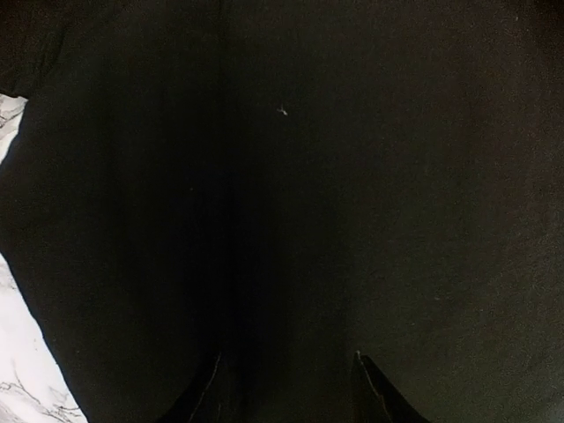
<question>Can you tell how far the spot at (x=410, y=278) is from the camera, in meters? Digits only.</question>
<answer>0.108</answer>
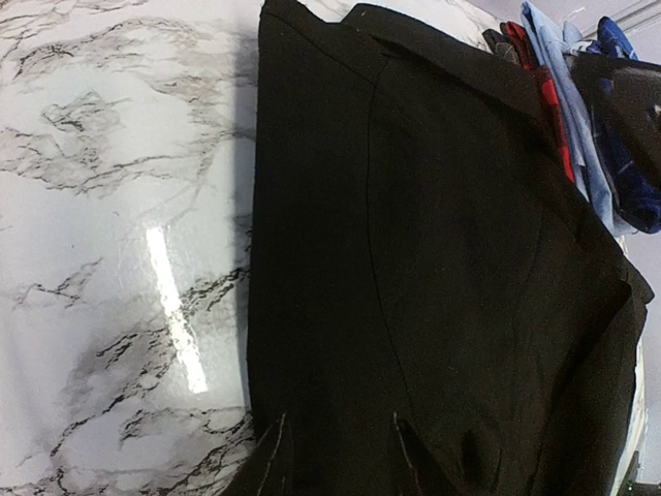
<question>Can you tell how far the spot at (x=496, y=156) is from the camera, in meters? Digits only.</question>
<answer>0.201</answer>
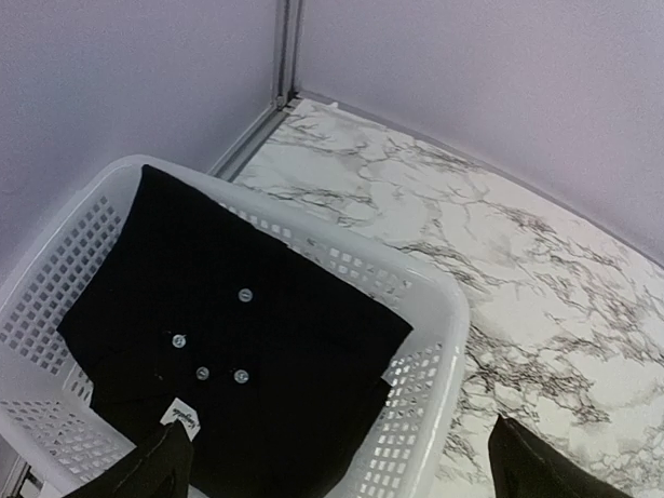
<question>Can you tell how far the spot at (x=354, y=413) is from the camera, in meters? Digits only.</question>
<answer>0.269</answer>
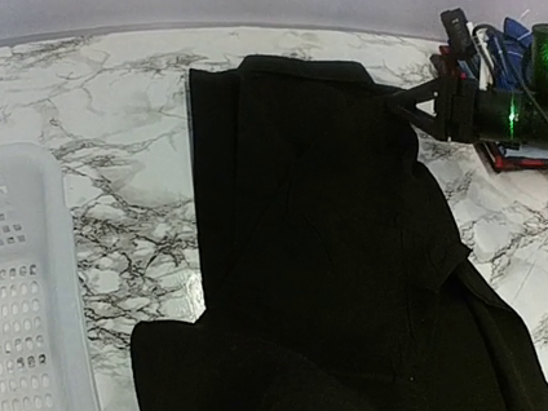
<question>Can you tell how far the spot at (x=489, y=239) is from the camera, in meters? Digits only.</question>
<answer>0.471</answer>
